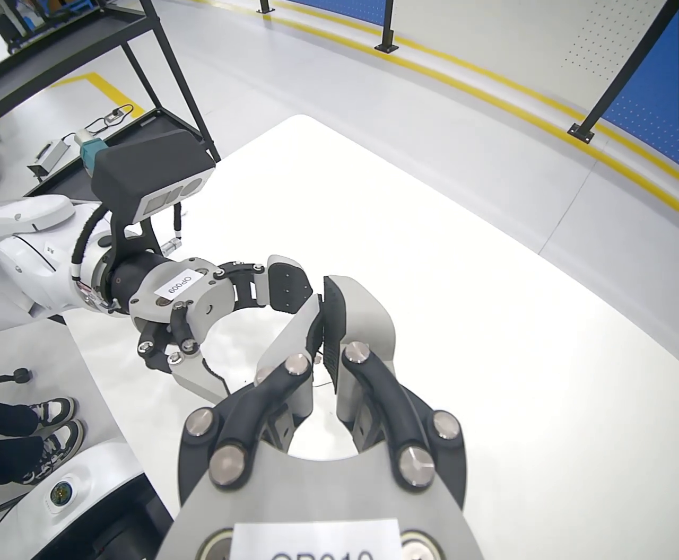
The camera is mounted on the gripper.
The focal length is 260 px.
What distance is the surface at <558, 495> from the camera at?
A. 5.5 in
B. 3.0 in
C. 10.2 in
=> C
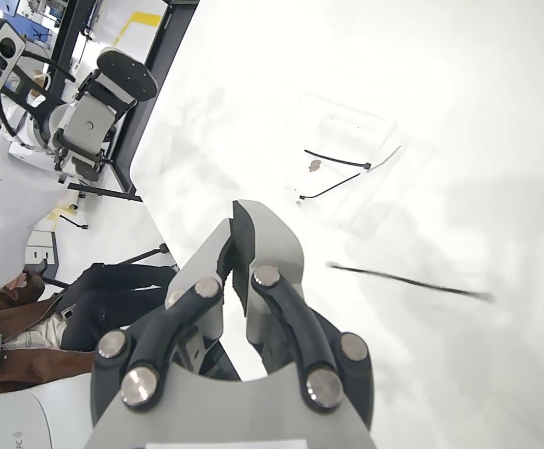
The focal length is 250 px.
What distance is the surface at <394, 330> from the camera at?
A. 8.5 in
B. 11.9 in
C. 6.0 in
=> A
